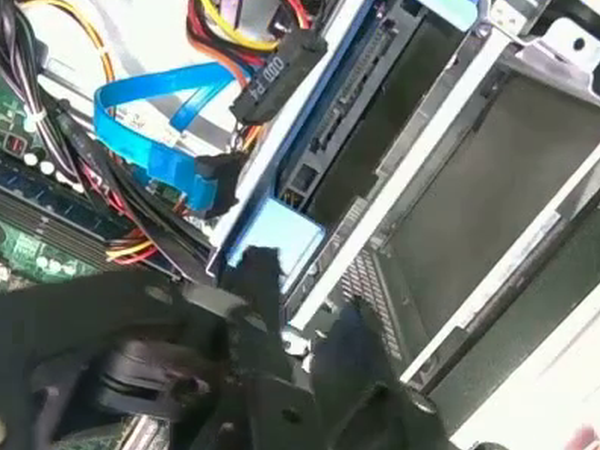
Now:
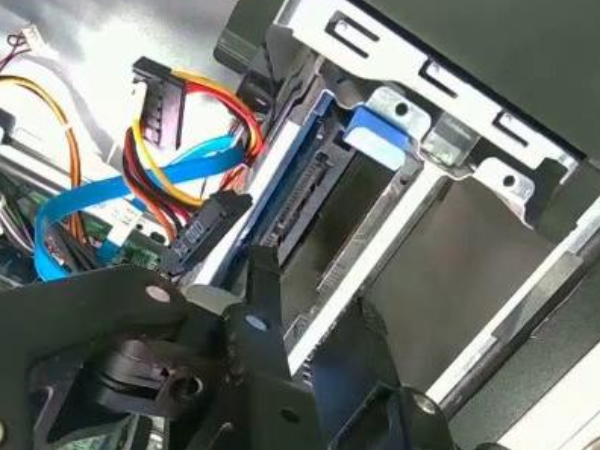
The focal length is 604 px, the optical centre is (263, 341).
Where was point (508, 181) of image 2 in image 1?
[578, 44]
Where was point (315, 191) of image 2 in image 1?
[379, 63]
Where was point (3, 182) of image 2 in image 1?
[44, 96]
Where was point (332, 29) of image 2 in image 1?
out of view
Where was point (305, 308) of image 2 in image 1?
[363, 193]
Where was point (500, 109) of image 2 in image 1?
out of view
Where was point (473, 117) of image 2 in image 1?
out of view
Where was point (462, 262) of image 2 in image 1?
[507, 174]
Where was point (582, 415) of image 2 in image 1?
out of view
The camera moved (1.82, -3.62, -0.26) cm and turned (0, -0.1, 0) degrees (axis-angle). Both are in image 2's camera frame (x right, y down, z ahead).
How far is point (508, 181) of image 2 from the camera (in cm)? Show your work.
Match in image 1: (578, 44)
Lens distortion: small
Without the rotation = (578, 44) rotated by (0, 0.1, 0) degrees = (579, 44)
Disparity in y = 44 − 181 = -137 px
Pixels from centre = 44 − 341 = -297 px
Depth = (focal length × move down − pixels from centre × move ahead) ÷ disparity = (604 × (-3.62) − (-297) × (-0.26)) ÷ (-137) = (-2186.48 − 77.22) ÷ (-137) = -2263.7 ÷ (-137) = 16.5 cm
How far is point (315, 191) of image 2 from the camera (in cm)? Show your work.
Match in image 1: (379, 63)
Lens distortion: small
Without the rotation = (379, 63) rotated by (0, 0.1, 0) degrees = (380, 63)
Disparity in y = 63 − 191 = -128 px
Pixels from centre = 63 − 341 = -278 px
Depth = (focal length × move down − pixels from centre × move ahead) ÷ disparity = (604 × (-3.62) − (-278) × (-0.26)) ÷ (-128) = (-2186.48 − 72.28) ÷ (-128) = -2258.76 ÷ (-128) = 17.6 cm
